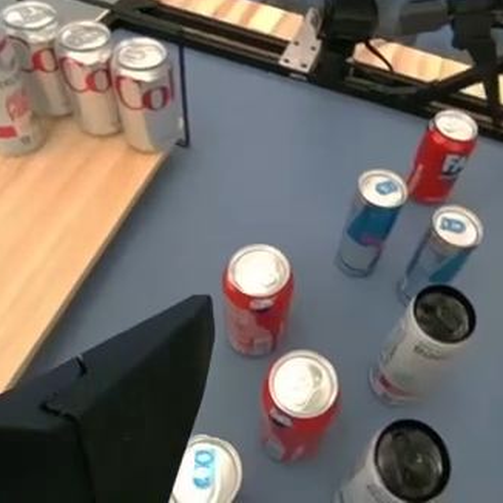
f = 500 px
State whether the blue-tabbed can at (381, 195) appears left or right of the gripper. Answer: right
How much more must the gripper move forward for its fingers to be level with the blue-tabbed can at (381, 195)? Answer: 40.1 centimeters
